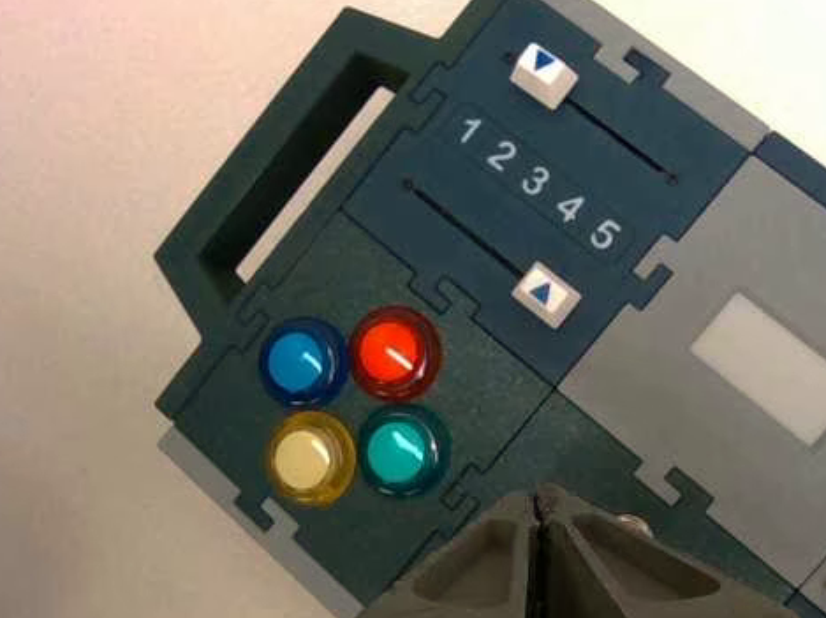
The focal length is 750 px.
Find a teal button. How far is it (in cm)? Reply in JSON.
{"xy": [400, 451], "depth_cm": 25.1}
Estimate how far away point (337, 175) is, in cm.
27.0
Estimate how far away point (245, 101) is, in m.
0.373
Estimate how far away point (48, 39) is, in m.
0.395
